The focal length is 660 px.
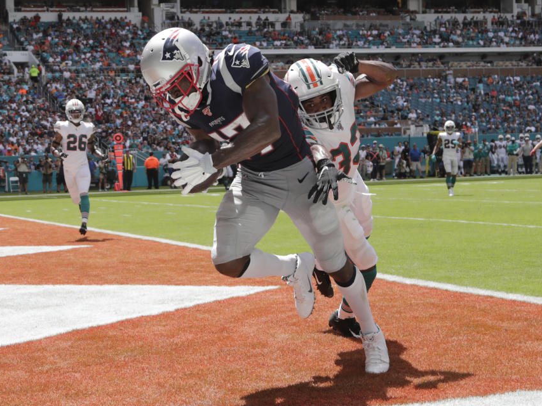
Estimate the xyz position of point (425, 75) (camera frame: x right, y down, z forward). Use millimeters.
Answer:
(10172, -8435, 43255)

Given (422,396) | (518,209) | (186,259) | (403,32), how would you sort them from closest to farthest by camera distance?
(422,396)
(186,259)
(518,209)
(403,32)

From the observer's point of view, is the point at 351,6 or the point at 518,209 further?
the point at 351,6

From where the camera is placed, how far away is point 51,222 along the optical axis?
1291cm

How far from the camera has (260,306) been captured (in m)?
4.71

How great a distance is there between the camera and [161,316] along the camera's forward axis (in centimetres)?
458

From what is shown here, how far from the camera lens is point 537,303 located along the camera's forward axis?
448cm

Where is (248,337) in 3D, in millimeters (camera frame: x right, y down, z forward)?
(-136, 805, 3912)

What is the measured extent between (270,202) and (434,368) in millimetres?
1180

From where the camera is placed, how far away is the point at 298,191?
351 cm

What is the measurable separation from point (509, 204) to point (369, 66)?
10.4 m

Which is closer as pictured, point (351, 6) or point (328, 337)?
point (328, 337)

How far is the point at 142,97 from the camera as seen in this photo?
35059 millimetres

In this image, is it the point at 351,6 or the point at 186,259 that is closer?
the point at 186,259

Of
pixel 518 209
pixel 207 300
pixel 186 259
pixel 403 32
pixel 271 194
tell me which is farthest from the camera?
pixel 403 32

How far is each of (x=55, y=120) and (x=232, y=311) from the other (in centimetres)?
2824

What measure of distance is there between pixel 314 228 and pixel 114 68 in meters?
35.9

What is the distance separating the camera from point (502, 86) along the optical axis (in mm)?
43007

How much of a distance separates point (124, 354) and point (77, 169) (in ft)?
24.5

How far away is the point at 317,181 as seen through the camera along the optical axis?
3401 mm

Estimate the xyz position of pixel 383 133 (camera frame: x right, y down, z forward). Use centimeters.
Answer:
(601, -372, 3510)

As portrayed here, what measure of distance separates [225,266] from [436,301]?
1.97m

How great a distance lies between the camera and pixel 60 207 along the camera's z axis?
1773 centimetres
